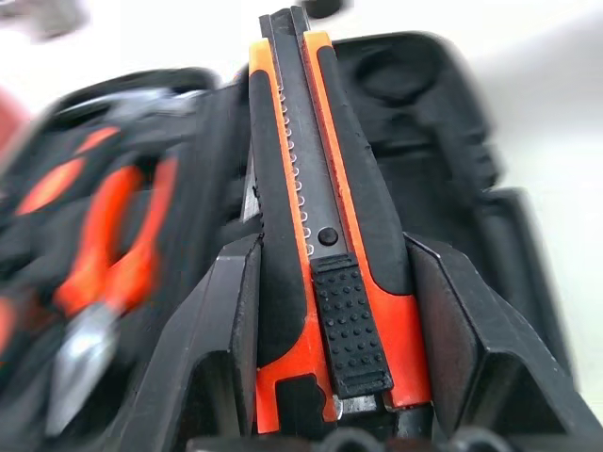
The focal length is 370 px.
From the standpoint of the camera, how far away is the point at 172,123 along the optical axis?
24.2cm

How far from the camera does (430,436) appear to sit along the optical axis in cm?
7.3

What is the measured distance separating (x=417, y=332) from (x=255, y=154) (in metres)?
0.067

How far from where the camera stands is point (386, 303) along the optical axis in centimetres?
8.4

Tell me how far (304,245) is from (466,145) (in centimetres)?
12.5

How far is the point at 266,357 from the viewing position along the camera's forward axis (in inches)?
3.16

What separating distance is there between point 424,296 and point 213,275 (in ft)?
0.146

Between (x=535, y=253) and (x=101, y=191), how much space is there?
8.42 inches

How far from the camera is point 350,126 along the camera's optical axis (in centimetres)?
10.9

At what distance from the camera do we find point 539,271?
0.440ft

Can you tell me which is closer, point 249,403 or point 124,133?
point 249,403

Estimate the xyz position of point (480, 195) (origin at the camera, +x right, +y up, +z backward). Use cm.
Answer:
(7.8, 1.4, -16.1)

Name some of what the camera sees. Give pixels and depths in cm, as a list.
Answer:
- orange-black utility knife [312, 187]: 10.3 cm

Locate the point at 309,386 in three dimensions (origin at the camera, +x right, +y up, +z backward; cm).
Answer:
(0.2, -3.3, -7.7)

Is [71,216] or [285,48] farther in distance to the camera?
[71,216]

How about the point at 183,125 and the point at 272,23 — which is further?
the point at 183,125

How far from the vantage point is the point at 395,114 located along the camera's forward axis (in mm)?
213

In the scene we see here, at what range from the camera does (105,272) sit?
17.6 centimetres
